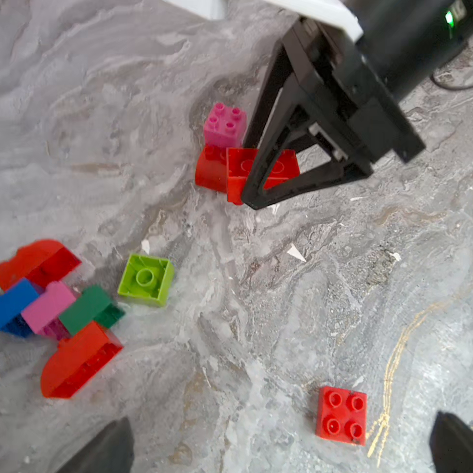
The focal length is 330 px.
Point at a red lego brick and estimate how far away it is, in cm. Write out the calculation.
Position in the image: (341, 413)
Edges: (317, 413), (366, 418)
Apparent size = √((366 - 317)² + (418 - 413)²) = 49 px
Real size ≈ 3.4 cm
Distance from the camera = focal length × real size / apparent size = 330 × 3.4 / 49 = 22.9 cm
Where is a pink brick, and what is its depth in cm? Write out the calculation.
Position in the image: (227, 120)
Edges: (219, 146), (231, 107)
Apparent size = √((231 - 219)² + (146 - 107)²) = 41 px
Real size ≈ 3.7 cm
Distance from the camera = focal length × real size / apparent size = 330 × 3.7 / 41 = 29.8 cm
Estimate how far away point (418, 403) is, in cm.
25.2
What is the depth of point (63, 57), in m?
0.363
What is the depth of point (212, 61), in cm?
37.9
